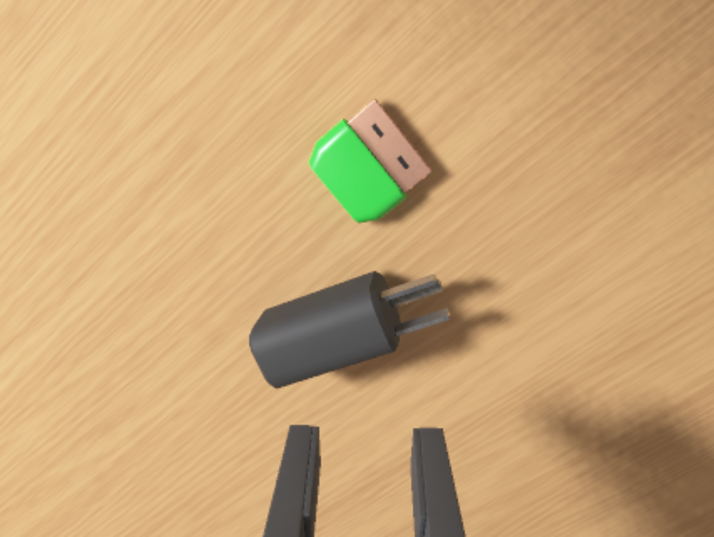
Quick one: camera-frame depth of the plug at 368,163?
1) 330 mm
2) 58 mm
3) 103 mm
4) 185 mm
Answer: 4)
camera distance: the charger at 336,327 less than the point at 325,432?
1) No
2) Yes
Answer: 2)
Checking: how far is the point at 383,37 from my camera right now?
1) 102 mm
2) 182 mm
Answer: 2)
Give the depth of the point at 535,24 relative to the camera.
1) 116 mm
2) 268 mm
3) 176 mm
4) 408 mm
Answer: 3)
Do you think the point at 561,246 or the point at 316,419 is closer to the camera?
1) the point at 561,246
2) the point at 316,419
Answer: 1)
